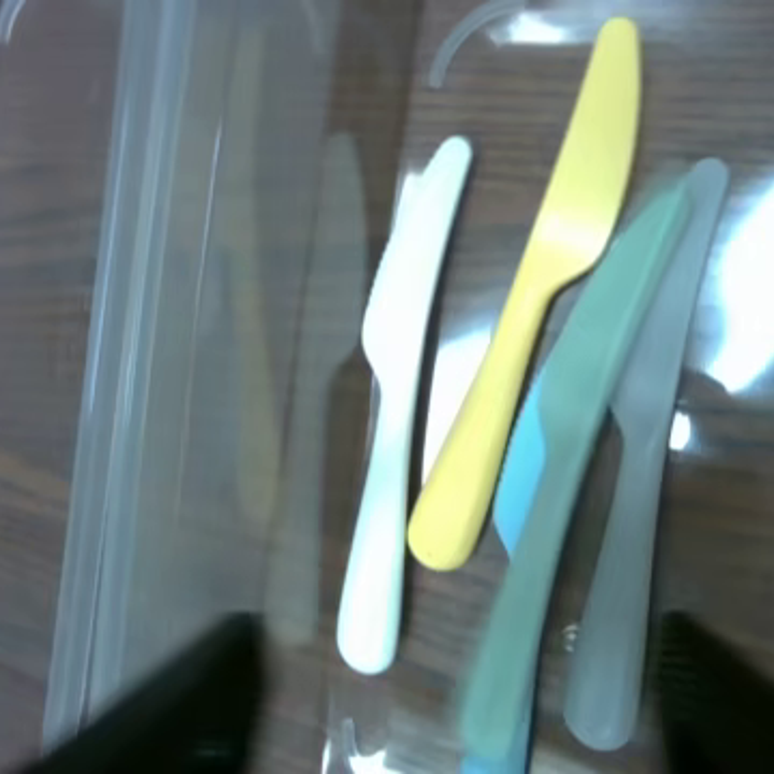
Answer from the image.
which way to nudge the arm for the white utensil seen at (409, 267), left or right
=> Left
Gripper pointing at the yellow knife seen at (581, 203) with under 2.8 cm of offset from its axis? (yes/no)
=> No
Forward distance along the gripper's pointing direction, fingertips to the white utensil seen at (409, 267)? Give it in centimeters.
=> Approx. 14 cm
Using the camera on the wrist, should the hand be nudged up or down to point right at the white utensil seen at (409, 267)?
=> Up
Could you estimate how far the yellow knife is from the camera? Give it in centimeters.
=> Approx. 20 cm
